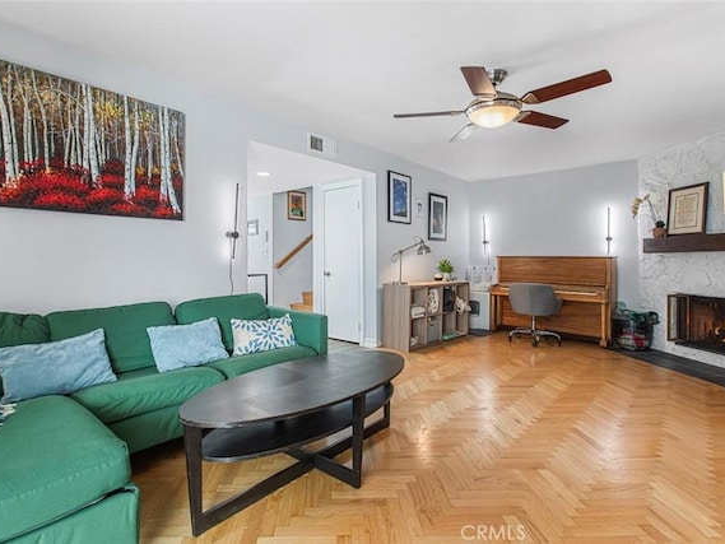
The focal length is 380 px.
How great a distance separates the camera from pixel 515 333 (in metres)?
5.15

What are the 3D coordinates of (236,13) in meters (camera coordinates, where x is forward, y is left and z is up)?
(1.99, 0.66, 1.36)

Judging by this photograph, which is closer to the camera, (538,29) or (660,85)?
(538,29)

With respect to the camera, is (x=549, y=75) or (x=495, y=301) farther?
(x=495, y=301)

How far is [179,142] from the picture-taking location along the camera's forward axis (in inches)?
110

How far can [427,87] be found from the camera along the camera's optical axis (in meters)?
2.85

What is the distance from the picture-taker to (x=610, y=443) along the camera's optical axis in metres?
2.33

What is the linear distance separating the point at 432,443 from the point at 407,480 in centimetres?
43

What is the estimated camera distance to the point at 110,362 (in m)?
2.17

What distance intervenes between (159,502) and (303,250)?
16.3 feet

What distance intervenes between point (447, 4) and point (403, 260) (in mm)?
3392

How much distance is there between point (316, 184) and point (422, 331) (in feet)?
7.86

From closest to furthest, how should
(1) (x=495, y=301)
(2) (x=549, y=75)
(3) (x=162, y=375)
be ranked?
(3) (x=162, y=375) → (2) (x=549, y=75) → (1) (x=495, y=301)

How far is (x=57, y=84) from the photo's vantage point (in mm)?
2237

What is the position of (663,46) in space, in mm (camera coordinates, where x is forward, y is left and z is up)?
(2359, -1790, 1345)

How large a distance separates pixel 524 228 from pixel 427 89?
3.67 metres

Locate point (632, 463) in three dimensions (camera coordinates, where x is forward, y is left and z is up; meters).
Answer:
(2.12, -1.45, -1.03)

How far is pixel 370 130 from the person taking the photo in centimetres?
385

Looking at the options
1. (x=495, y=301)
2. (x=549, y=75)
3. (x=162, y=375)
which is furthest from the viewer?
(x=495, y=301)

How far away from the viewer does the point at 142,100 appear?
2605 millimetres

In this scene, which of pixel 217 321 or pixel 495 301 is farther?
pixel 495 301

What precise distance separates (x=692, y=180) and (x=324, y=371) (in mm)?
4601

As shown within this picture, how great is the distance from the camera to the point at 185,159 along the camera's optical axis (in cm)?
285
